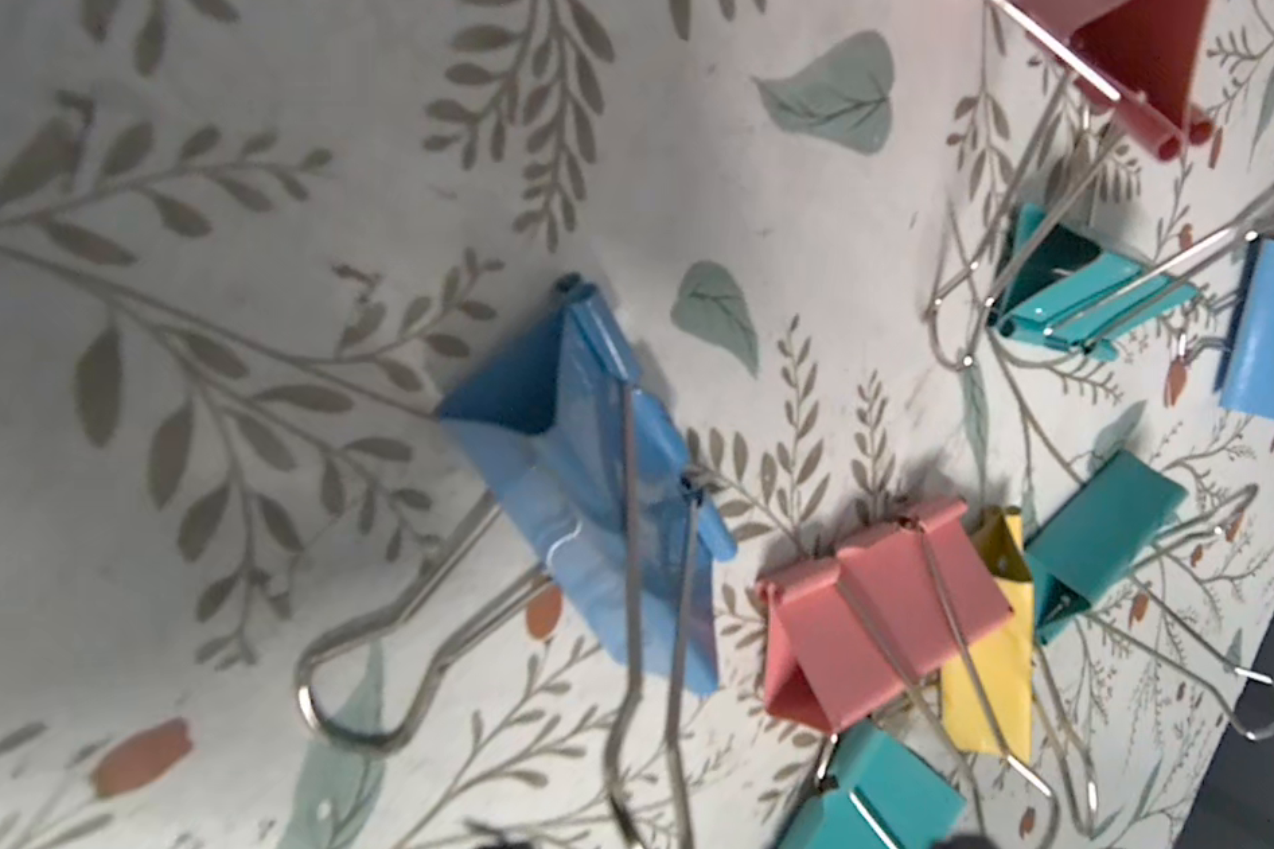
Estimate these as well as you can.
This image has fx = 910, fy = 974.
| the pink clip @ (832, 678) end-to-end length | 4.8 cm |
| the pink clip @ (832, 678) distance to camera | 15.6 cm |
